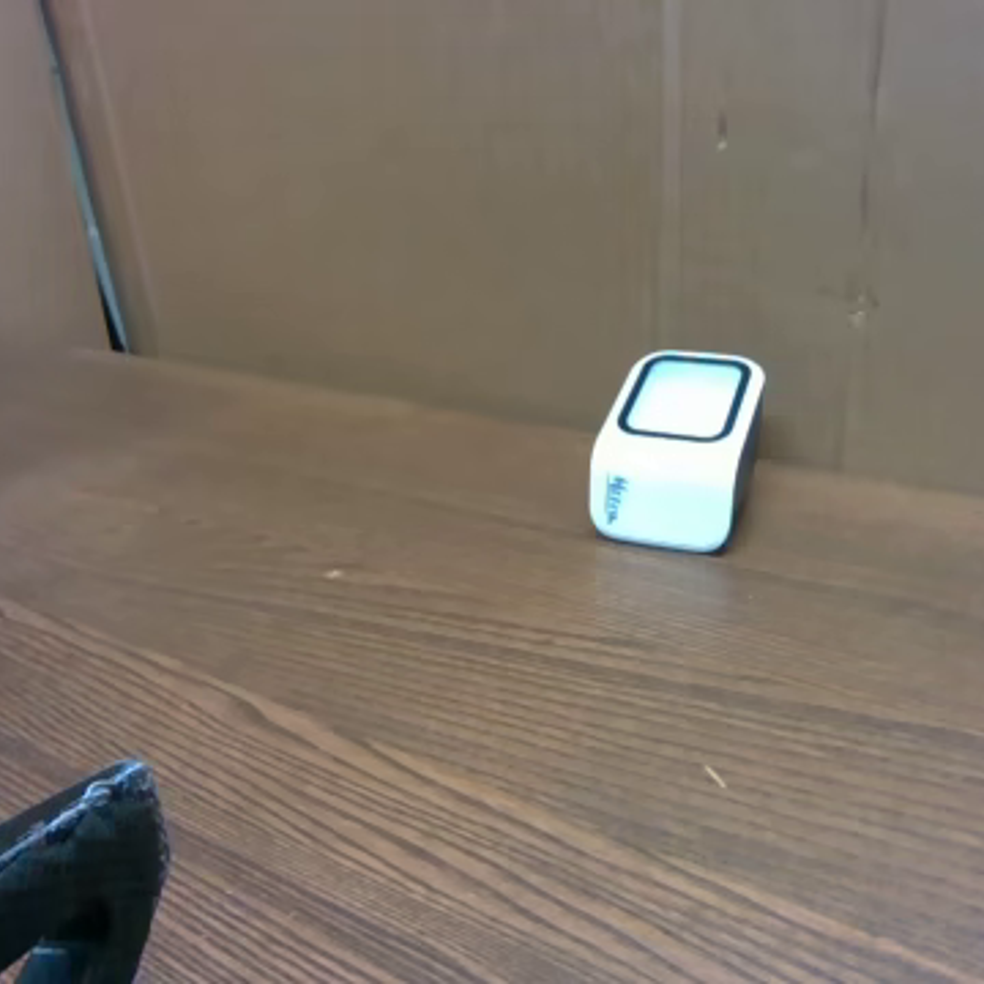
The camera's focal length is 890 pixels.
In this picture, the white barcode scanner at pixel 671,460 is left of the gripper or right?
right
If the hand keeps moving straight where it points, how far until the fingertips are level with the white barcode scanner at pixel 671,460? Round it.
0.41 meters
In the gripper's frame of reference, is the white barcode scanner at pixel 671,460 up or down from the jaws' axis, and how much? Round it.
0.13 meters down
